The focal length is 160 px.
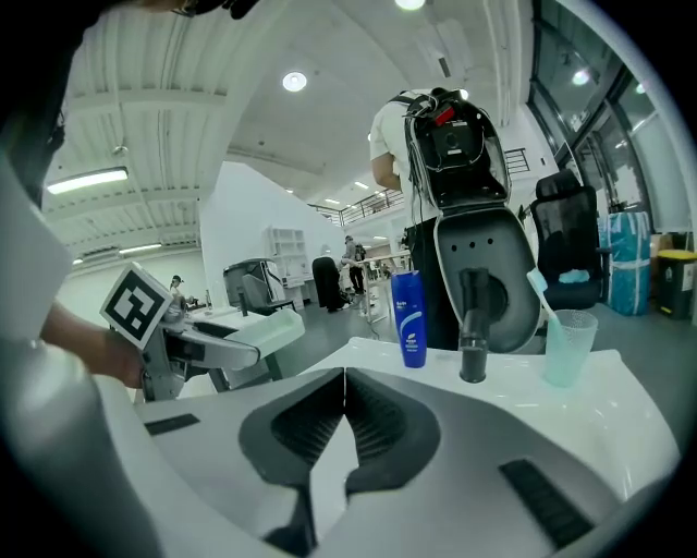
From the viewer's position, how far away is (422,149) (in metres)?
0.412

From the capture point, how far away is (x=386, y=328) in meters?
1.651

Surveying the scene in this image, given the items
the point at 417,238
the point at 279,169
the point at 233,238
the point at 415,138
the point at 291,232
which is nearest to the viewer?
the point at 415,138

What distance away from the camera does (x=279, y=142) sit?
3735mm

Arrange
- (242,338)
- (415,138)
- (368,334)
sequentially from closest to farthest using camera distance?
(242,338) → (415,138) → (368,334)

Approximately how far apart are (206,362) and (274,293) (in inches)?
91.35

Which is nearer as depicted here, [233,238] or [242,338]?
[242,338]

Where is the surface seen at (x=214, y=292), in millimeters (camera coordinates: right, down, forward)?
(-1943, 89, 1990)

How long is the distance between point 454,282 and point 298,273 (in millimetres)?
3596

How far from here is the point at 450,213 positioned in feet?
1.393

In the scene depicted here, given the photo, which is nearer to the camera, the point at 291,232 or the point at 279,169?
the point at 291,232

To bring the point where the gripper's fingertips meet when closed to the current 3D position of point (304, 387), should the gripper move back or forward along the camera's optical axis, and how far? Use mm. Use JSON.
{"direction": "back", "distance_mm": 34}

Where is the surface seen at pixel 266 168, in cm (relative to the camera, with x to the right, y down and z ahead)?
(-265.2, -381.2, 431.6)

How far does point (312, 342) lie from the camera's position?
5.401ft

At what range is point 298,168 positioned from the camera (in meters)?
4.785

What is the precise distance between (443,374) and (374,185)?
6599 mm

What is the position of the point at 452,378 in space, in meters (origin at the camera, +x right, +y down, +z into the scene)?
(0.173, 0.154, 0.226)

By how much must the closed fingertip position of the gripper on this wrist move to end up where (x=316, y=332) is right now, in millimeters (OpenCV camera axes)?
(-380, 508, 1814)

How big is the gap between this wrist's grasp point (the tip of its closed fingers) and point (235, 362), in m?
0.133

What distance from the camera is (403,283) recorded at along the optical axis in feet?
0.852

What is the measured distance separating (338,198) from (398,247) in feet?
9.769

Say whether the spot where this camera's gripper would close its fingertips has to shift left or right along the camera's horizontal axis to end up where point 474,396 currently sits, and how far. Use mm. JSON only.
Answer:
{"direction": "right", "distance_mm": 191}

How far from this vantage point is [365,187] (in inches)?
220.16

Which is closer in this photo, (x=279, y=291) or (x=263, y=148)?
(x=279, y=291)

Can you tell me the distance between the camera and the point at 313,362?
1.261 meters

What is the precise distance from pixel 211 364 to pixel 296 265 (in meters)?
3.735

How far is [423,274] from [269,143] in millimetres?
5824
